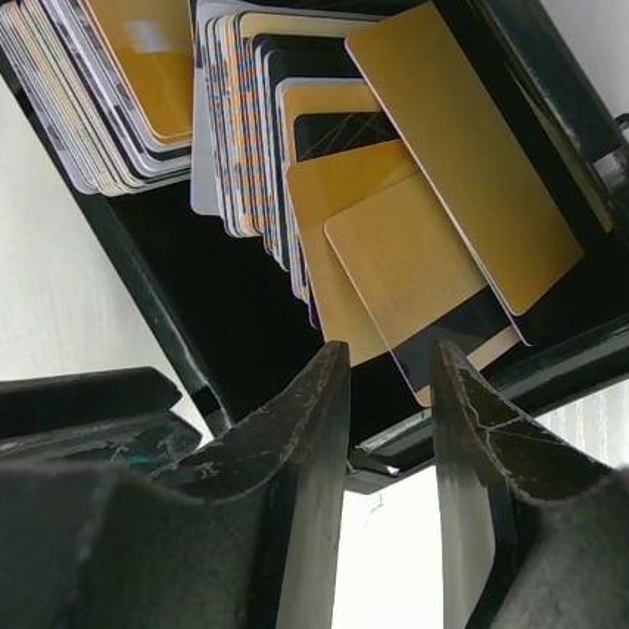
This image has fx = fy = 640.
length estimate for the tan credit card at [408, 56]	0.080 meters
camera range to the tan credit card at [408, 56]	0.163 meters
